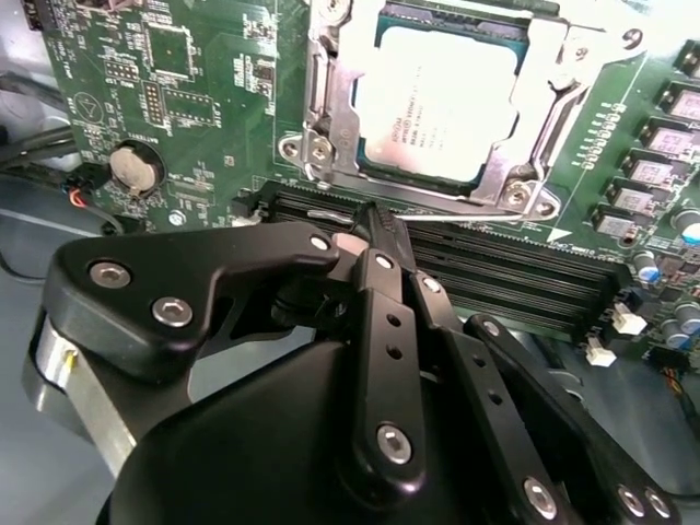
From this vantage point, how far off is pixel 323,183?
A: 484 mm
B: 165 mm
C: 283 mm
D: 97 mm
B: 165 mm
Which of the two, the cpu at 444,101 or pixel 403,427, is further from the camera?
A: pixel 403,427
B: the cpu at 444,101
B: the cpu at 444,101
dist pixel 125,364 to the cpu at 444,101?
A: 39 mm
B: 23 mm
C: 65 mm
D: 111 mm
D: 111 mm
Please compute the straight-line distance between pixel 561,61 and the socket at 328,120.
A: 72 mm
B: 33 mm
A: 72 mm
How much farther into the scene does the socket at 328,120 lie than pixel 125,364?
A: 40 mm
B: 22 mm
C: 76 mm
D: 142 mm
C: 76 mm
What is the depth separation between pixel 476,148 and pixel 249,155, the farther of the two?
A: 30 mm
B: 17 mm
A: 30 mm
